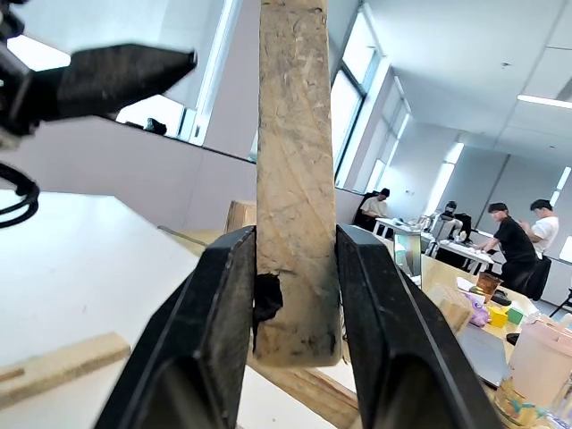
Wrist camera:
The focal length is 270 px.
[request] Which is at a greater distance from the camera, the point at [96, 405] or the point at [319, 125]?
[reply] the point at [96, 405]
[request] I need the actual distance from the point at [542, 359] to the point at [22, 406], not the on-screen one.
[reply] 26.1 inches
[request] Is the long slat at [295, 126] less than 3 inches out from the lens? Yes or no?
[reply] no
[request] Is the camera more than 2.6 inches away from the point at [104, 89]? Yes or no?
[reply] yes
[request] Is the point at [542, 359] less than 30 inches out from the lens? Yes or no?
[reply] yes
[request] Estimate depth: the point at [346, 285].
[reply] 3.0 inches
[request] Which one's further back, the point at [64, 361] or the point at [22, 406]?
[reply] the point at [64, 361]
